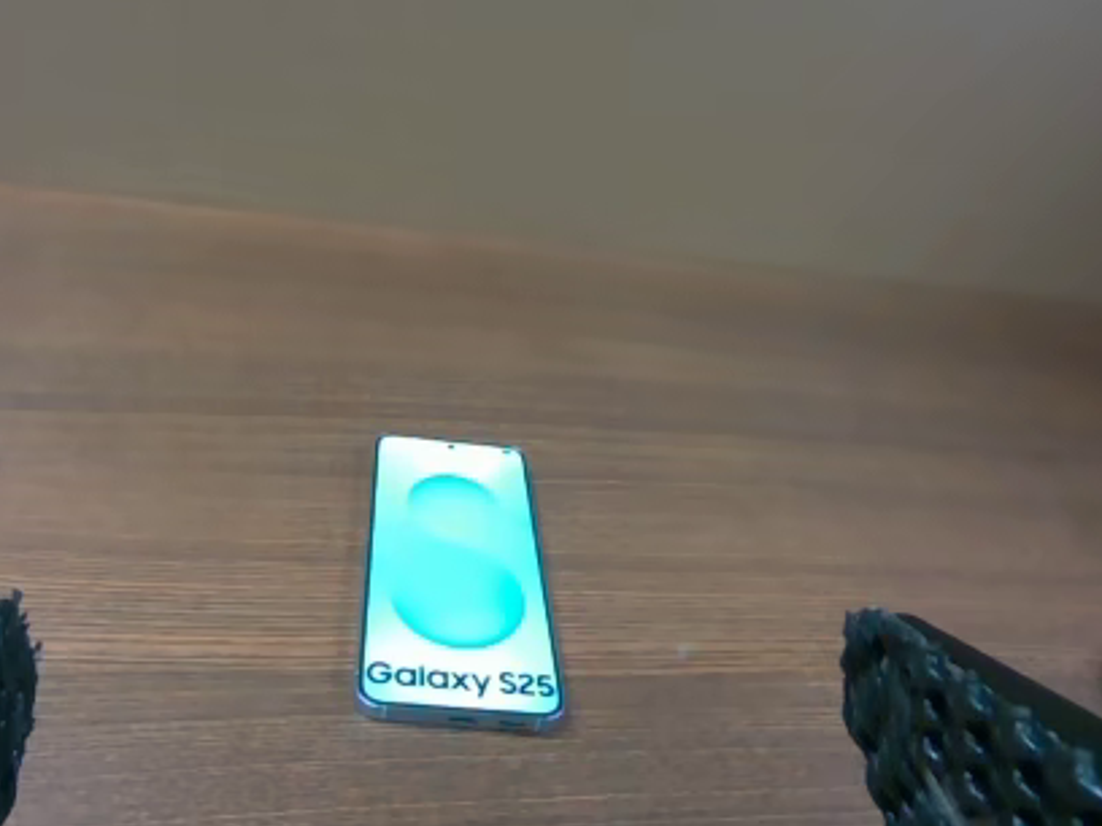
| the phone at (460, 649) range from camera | 12.1 in. |
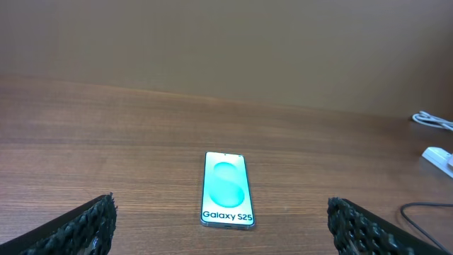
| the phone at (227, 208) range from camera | 12.1 in. |
